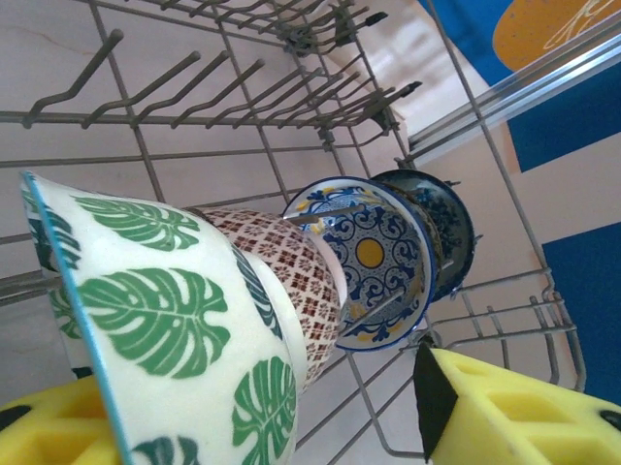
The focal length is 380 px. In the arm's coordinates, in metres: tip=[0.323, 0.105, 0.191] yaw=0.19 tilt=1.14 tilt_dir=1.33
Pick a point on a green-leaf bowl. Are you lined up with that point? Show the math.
Green-leaf bowl: at (174, 329)
Spot straight below the gripper: (106, 403)
Offset right in the picture ~ -0.041 m (measured parallel to the ground, though from here the point appears right of the landing spot)
Offset up in the picture ~ 0.001 m
Picture right, in the arm's axes = (cos(yaw), sin(yaw)) = (cos(0.19), sin(0.19)) = (0.982, 0.189)
Picture up, in the arm's axes = (-sin(yaw), cos(yaw)) = (-0.189, 0.982)
Move = offset right * picture right + offset up * picture up = -0.041 * (0.982, 0.189) + 0.001 * (-0.189, 0.982) = (-0.040, -0.007) m
Target = tip + move = (0.323, 0.105) + (-0.040, -0.007) = (0.283, 0.098) m
Distance to move = sqrt((-0.040)**2 + (-0.007)**2) = 0.041 m
Lined up (within 0.02 m)? 0.041 >= 0.02, so no
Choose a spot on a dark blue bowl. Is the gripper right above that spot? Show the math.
Dark blue bowl: at (446, 227)
Spot straight below the gripper: (106, 403)
Offset right in the picture ~ 0.189 m
Offset up in the picture ~ 0.133 m
Picture right, in the arm's axes = (cos(yaw), sin(yaw)) = (cos(0.19), sin(0.19)) = (0.982, 0.189)
Picture up, in the arm's axes = (-sin(yaw), cos(yaw)) = (-0.189, 0.982)
Move = offset right * picture right + offset up * picture up = 0.189 * (0.982, 0.189) + 0.133 * (-0.189, 0.982) = (0.160, 0.166) m
Target = tip + move = (0.323, 0.105) + (0.160, 0.166) = (0.483, 0.271) m
Distance to move = sqrt(0.160**2 + 0.166**2) = 0.231 m
Lined up (within 0.02 m)? 0.231 >= 0.02, so no
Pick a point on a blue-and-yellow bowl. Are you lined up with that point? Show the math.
Blue-and-yellow bowl: at (374, 258)
Spot straight below the gripper: (106, 403)
Offset right in the picture ~ 0.149 m
Offset up in the picture ~ 0.108 m
Picture right, in the arm's axes = (cos(yaw), sin(yaw)) = (cos(0.19), sin(0.19)) = (0.982, 0.189)
Picture up, in the arm's axes = (-sin(yaw), cos(yaw)) = (-0.189, 0.982)
Move = offset right * picture right + offset up * picture up = 0.149 * (0.982, 0.189) + 0.108 * (-0.189, 0.982) = (0.126, 0.134) m
Target = tip + move = (0.323, 0.105) + (0.126, 0.134) = (0.449, 0.239) m
Distance to move = sqrt(0.126**2 + 0.134**2) = 0.184 m
Lined up (within 0.02 m)? 0.184 >= 0.02, so no
